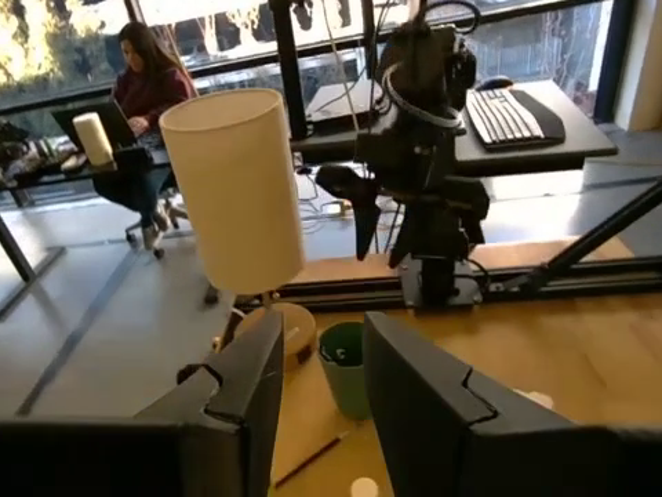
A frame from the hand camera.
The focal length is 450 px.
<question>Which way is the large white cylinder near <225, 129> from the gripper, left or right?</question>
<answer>Left, no doubt.</answer>
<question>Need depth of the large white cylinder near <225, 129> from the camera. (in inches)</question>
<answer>19.5 in, roughly.</answer>
